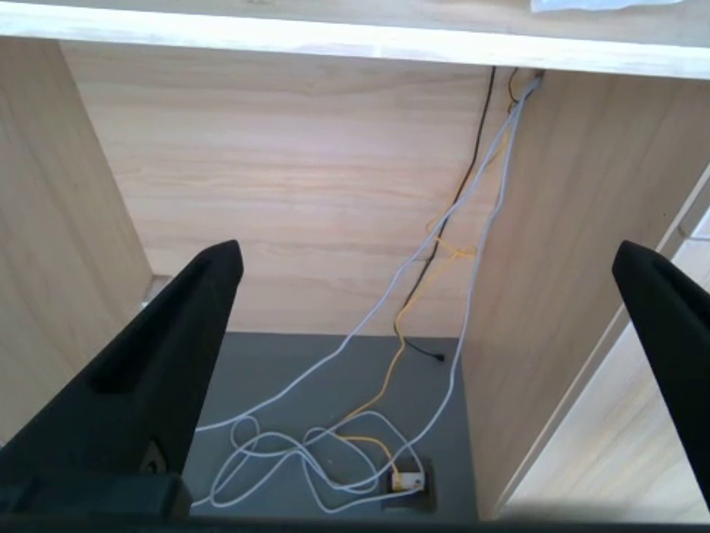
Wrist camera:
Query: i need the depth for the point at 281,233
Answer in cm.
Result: 108.7
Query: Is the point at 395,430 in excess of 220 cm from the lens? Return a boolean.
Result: false
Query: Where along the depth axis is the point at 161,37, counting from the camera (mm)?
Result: 272
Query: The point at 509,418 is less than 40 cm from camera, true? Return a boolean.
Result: false
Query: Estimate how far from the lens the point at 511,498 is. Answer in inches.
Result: 32.0
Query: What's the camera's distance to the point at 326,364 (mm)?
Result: 1260
